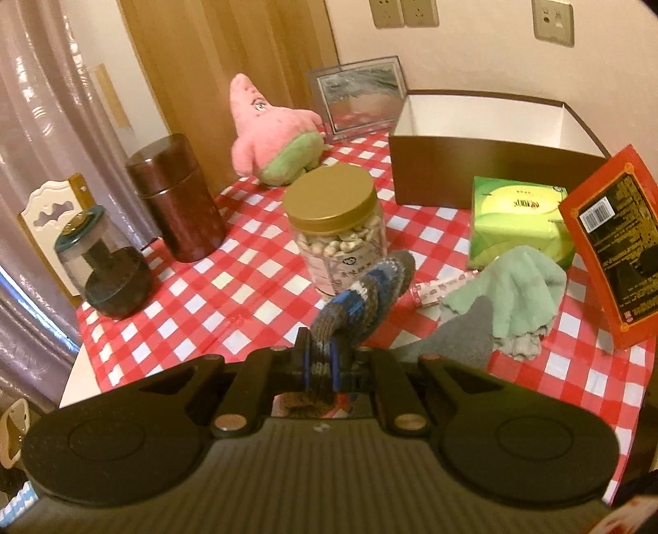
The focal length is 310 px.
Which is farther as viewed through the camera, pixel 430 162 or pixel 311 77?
pixel 311 77

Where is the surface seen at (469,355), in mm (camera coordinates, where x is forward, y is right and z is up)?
(212, 116, -75)

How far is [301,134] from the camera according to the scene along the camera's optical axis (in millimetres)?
533

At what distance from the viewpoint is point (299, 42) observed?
0.608m

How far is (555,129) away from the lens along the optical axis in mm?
445

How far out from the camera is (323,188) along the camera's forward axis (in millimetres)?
299

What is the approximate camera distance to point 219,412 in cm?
6.2

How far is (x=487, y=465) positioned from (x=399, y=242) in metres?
0.384

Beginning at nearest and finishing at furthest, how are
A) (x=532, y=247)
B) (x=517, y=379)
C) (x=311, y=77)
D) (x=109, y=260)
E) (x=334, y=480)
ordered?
1. (x=334, y=480)
2. (x=517, y=379)
3. (x=532, y=247)
4. (x=109, y=260)
5. (x=311, y=77)

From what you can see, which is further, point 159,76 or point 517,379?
point 159,76

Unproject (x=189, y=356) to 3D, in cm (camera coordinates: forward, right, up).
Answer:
(34.7, -16.5, -12.0)

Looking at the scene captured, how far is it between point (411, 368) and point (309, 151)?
0.529 meters

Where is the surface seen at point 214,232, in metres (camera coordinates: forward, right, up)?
(0.485, -0.176, 0.046)

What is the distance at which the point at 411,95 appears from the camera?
0.537m

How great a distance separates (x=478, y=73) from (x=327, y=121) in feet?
1.182

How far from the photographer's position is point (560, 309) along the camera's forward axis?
0.273 metres

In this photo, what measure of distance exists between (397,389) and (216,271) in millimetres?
417

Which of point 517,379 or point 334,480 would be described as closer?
point 334,480

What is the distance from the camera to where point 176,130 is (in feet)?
1.657

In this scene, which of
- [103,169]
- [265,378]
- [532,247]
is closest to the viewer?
[265,378]

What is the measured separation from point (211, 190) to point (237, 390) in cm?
60.7

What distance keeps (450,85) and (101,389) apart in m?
0.875

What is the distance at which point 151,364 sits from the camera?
346 millimetres
